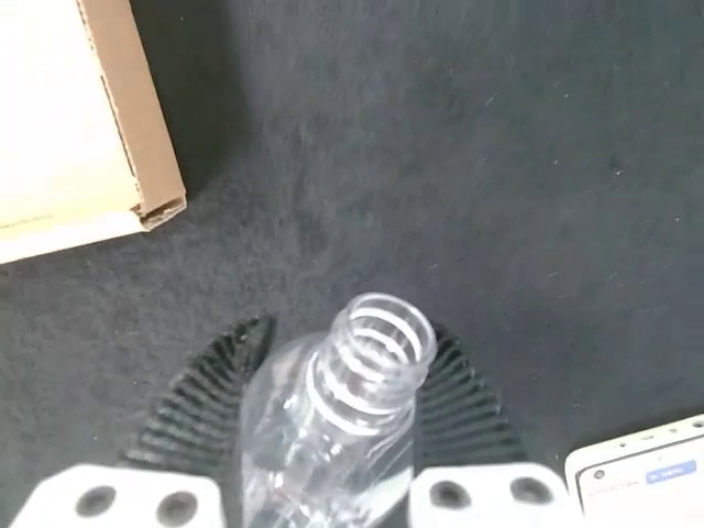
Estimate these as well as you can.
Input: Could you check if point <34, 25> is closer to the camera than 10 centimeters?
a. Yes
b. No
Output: b. No
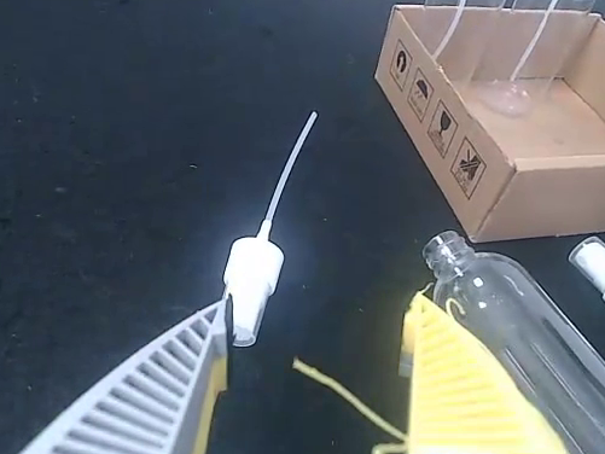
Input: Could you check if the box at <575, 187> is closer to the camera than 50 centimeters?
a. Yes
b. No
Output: a. Yes
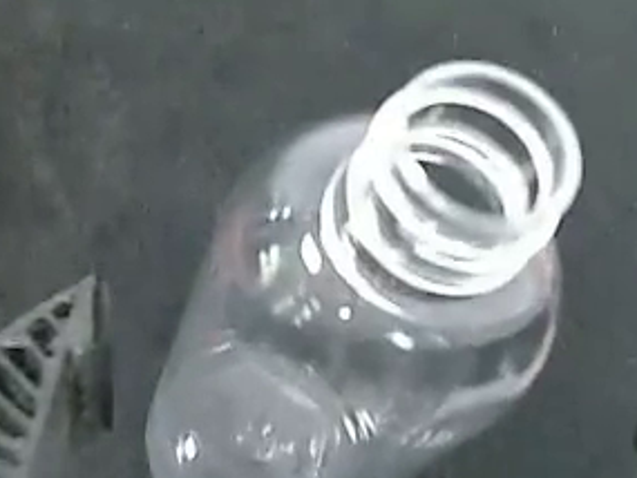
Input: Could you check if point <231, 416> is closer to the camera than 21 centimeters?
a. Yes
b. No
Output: a. Yes
